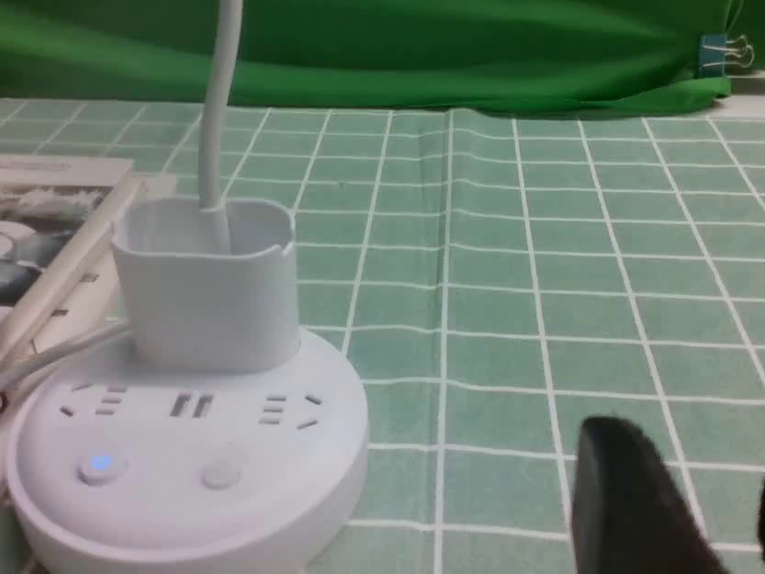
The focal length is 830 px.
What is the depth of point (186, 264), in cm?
31.1
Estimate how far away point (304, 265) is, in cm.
45.7
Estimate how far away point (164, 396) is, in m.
0.325
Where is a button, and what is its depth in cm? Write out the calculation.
Pixel: (102, 467)
Edges: (78, 469), (126, 469)
Apparent size = 126 − 78 = 48 px
Physical size ≈ 1.6 cm
Distance = focal length × physical size ÷ apparent size = 830 × 1.6 ÷ 48 = 27.7 cm
